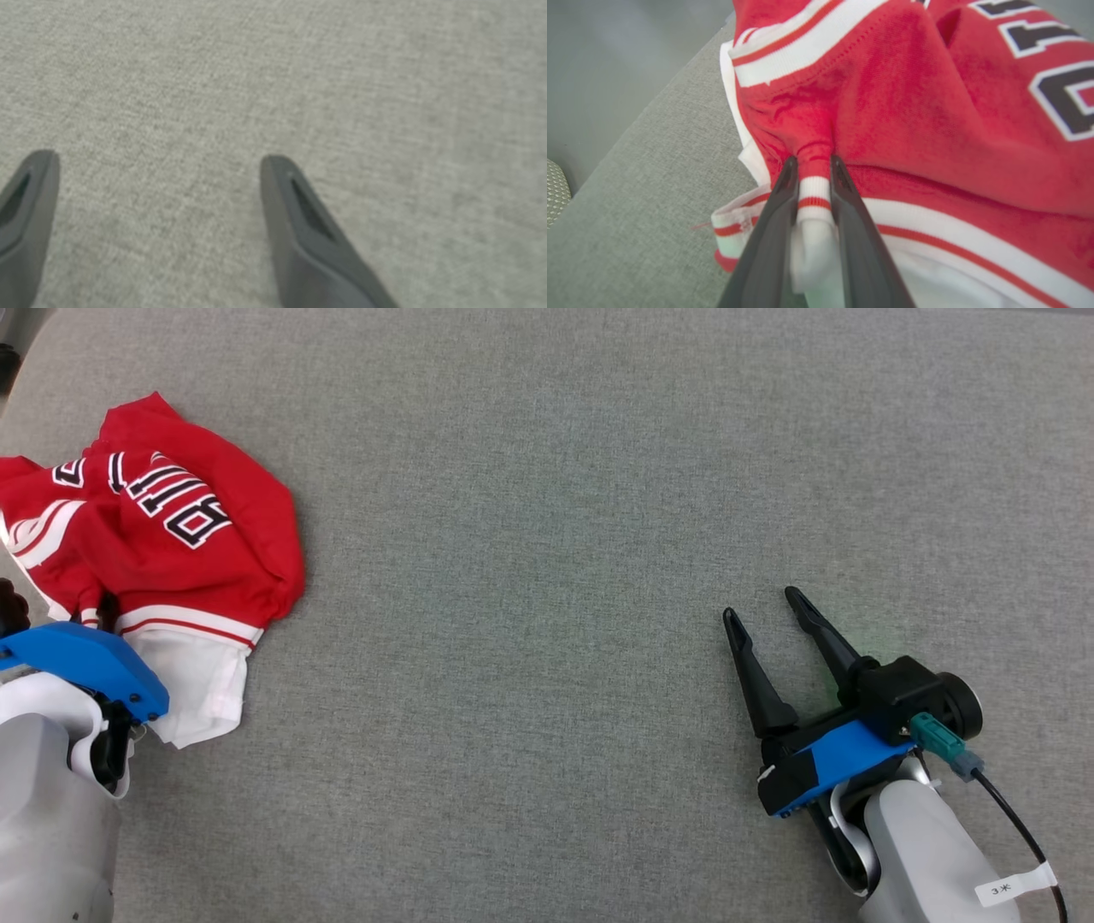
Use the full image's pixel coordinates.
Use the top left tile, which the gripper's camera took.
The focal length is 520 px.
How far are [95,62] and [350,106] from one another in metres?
0.077

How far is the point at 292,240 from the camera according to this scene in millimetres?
87

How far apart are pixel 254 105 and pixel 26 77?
0.071 meters

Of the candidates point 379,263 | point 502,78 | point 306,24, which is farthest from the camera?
point 306,24

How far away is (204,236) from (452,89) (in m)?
0.077

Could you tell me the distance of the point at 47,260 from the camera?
0.324ft

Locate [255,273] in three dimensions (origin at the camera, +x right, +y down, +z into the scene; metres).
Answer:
(-0.004, 0.022, 0.099)

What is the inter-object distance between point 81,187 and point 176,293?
0.036 meters

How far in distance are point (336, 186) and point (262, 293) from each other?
31mm

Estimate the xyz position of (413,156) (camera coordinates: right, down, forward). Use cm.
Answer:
(3.0, 0.0, 12.3)

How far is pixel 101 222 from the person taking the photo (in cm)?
10.6

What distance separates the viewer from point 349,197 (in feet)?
0.372

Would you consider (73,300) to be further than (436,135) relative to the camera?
No

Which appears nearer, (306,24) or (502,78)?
(502,78)

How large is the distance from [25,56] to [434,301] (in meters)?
0.135

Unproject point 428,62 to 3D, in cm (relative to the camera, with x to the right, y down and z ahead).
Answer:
(4.1, -2.5, 15.0)

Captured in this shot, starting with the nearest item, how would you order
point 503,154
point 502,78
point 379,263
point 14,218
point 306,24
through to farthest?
point 14,218, point 379,263, point 503,154, point 502,78, point 306,24

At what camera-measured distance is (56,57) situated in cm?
15.3

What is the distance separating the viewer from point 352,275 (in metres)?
0.082

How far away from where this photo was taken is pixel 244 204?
11.1cm

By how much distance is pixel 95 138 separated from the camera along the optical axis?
125 mm

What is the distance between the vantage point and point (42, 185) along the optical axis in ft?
0.289
